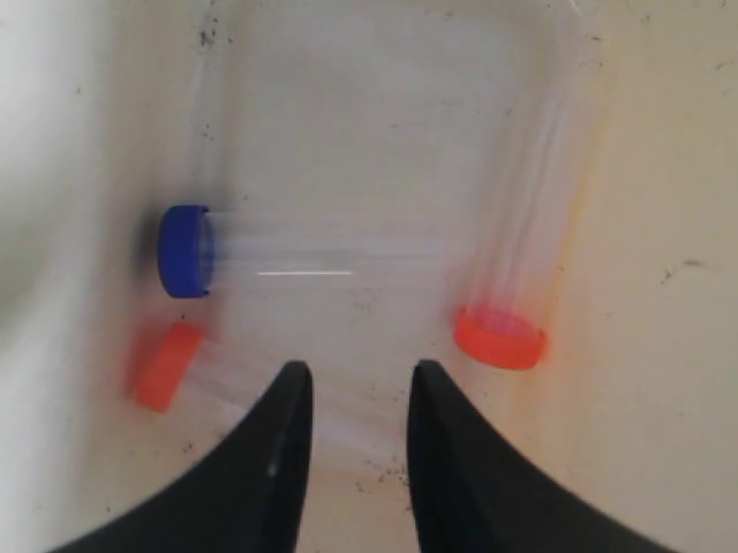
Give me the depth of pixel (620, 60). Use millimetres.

200 millimetres.

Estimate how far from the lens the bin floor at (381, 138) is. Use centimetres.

21.3 centimetres.

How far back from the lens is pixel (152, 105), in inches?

7.7 inches.

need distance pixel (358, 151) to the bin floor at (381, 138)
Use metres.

0.010 metres.

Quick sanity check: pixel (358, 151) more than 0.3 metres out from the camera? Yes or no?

No.

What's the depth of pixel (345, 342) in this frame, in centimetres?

23.6 centimetres.

